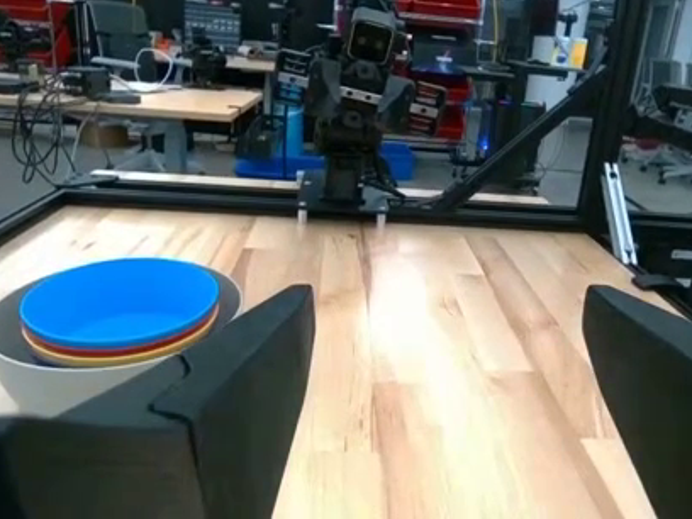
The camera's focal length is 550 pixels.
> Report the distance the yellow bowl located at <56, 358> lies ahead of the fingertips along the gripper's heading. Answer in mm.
About 176 mm.
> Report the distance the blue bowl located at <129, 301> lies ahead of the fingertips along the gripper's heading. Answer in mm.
About 285 mm.
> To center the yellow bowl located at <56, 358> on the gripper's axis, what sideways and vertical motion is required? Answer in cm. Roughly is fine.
Move the gripper 21 cm left and 13 cm down.
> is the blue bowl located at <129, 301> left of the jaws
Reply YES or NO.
YES
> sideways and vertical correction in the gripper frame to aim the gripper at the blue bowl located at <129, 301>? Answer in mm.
To line the gripper up with the blue bowl located at <129, 301> in its own frame, it should move 226 mm left and 151 mm down.
